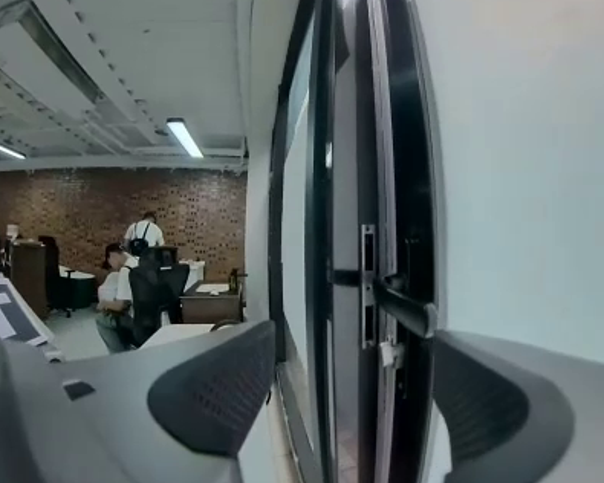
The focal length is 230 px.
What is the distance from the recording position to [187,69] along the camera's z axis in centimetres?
193.5

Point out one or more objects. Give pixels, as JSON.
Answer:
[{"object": "handle", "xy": [405, 304]}]

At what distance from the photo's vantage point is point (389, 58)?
0.290m

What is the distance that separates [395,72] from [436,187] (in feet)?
0.678

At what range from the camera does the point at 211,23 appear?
1.329 meters

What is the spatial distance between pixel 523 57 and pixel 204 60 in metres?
2.568

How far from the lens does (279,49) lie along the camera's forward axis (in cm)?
139.5

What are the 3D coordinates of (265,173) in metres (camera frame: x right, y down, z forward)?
(-0.545, -0.963, 3.238)

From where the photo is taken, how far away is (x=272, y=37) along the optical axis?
1266 millimetres

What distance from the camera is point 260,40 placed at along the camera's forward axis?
1.304 m

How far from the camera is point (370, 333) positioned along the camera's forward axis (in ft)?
0.988

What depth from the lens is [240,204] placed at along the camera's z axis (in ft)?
16.587

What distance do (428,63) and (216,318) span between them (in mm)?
2178

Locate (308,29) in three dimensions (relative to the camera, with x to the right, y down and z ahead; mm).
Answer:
(-27, -1221, 1028)

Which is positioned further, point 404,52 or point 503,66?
point 404,52

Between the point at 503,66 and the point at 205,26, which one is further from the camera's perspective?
the point at 205,26

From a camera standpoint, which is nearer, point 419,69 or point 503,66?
point 503,66

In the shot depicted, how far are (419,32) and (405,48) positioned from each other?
38mm
